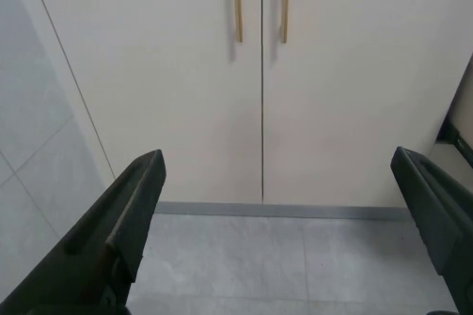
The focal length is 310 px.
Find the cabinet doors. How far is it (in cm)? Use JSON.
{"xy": [259, 94], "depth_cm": 65.6}
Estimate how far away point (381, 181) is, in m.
0.805
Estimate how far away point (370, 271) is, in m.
0.840
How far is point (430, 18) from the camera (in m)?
0.540
